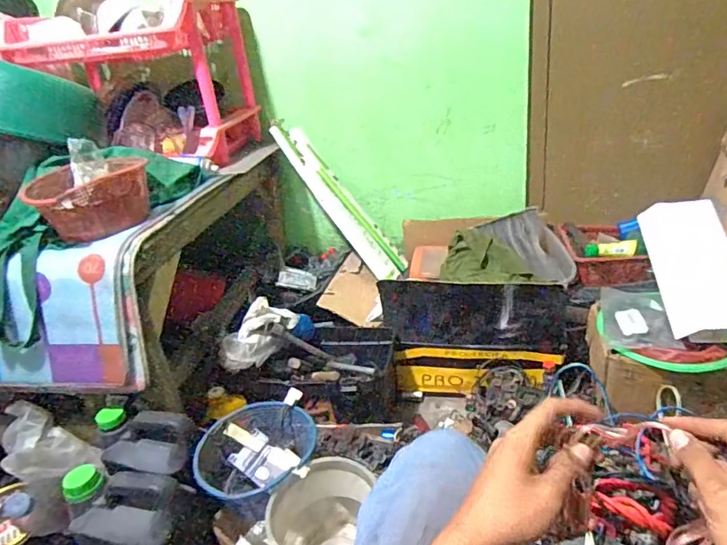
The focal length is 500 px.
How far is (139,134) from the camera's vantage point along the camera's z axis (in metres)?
1.281

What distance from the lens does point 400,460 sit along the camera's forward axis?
0.486 m

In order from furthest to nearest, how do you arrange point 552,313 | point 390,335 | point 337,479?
point 390,335, point 552,313, point 337,479

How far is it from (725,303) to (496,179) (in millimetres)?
616

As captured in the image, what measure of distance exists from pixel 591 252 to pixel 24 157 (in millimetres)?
1217

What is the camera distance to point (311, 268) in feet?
4.794

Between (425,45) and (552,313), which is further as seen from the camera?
(425,45)

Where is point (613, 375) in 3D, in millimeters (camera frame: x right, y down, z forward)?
(513, 212, 1011)

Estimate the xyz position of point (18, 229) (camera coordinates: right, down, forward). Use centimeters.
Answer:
(-61.3, -7.6, 92.3)

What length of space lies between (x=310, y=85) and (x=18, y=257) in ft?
2.685

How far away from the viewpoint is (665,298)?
102.8 centimetres

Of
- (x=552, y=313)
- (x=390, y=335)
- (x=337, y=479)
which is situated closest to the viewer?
(x=337, y=479)

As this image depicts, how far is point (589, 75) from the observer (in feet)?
3.997

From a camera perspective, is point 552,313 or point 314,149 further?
point 314,149

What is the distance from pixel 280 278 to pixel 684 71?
1112mm

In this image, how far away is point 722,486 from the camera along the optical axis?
33.1 cm

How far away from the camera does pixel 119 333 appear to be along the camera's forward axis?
0.861 m

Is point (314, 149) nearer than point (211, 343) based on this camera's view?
No

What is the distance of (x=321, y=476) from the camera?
84.6 centimetres

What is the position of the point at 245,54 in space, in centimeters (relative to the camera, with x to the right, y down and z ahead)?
(-29.9, -55.8, 130.0)

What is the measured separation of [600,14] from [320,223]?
2.925 ft

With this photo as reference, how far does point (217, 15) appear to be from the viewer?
3.887 feet

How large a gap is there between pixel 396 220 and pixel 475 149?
302 millimetres
